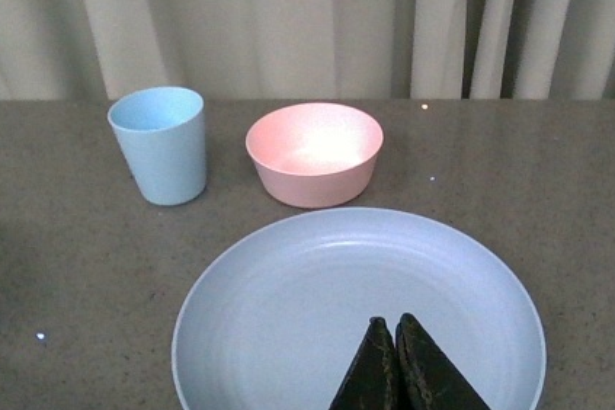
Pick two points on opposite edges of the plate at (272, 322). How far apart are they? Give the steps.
True size ≈ 22.0 cm
Opposite edges: (175, 379), (528, 297)
Apparent size = √((528 - 175)² + (379 - 297)²) = 362 px
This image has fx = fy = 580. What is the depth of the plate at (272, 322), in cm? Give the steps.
Distance from the camera = focal length × true size / apparent size = 580 × 22.0 / 362 = 35.2 cm
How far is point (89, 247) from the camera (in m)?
0.465
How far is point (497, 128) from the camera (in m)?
0.617
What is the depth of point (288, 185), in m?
0.480
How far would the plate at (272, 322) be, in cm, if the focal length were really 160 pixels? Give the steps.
Distance from the camera = focal length × true size / apparent size = 160 × 22.0 / 362 = 9.7 cm
